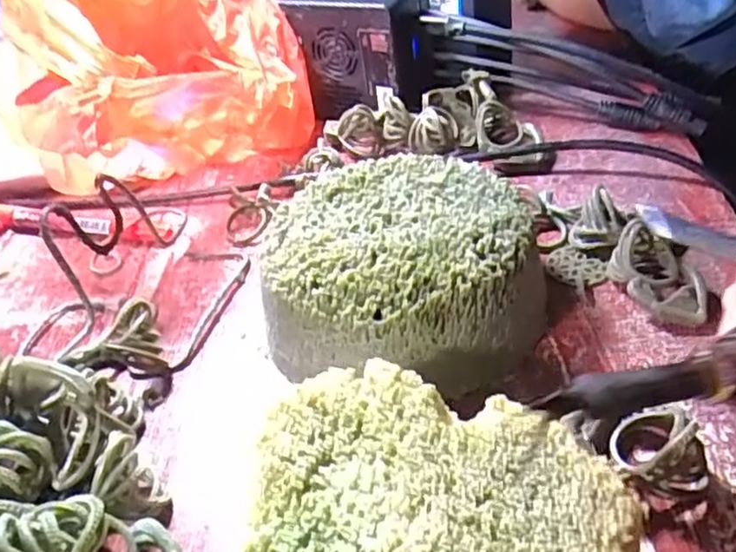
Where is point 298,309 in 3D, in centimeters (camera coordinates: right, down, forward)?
(-2.4, 1.1, 23.4)

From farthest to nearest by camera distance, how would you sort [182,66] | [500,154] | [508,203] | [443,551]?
[182,66]
[500,154]
[508,203]
[443,551]

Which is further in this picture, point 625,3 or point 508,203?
point 625,3

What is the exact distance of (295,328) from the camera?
0.788 ft

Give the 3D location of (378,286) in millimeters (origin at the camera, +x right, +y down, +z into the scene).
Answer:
(4, 4, 225)

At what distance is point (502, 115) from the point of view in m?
0.362

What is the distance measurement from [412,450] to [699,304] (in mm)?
138

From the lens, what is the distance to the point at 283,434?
182 millimetres

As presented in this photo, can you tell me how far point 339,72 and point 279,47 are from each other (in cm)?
3.7

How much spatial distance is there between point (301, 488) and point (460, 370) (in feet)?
0.273

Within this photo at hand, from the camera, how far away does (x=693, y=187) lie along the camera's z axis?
1.043 feet

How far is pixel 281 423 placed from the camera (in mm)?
185

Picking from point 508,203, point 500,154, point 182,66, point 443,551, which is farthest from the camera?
point 182,66

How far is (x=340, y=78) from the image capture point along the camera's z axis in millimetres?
402

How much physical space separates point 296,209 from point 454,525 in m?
0.154

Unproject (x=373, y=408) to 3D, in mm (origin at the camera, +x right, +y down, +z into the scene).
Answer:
(2, 37, 187)

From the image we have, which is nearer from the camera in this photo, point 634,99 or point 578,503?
point 578,503

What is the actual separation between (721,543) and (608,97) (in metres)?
0.256

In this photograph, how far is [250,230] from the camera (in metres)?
0.340

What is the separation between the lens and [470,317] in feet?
0.739

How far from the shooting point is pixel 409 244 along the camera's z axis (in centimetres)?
23.7

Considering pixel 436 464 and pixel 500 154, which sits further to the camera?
pixel 500 154

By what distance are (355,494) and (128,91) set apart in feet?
0.640
